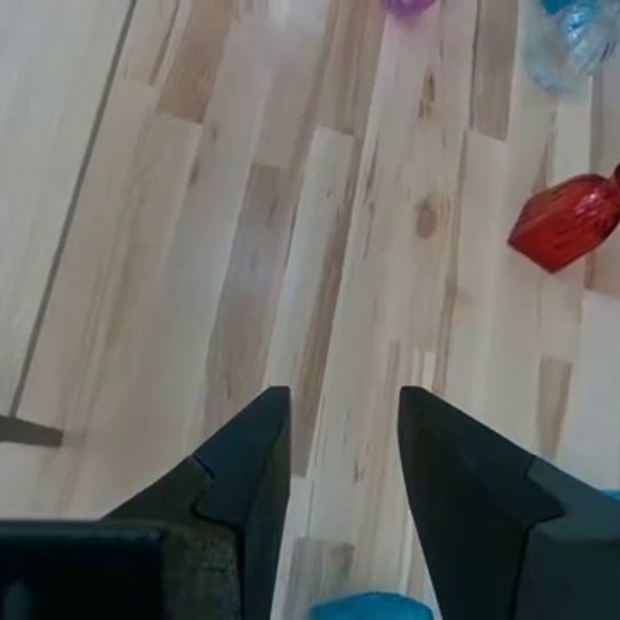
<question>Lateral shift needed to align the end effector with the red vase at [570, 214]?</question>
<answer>0.199 meters to the right</answer>
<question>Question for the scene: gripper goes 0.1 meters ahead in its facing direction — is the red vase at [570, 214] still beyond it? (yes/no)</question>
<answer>yes</answer>
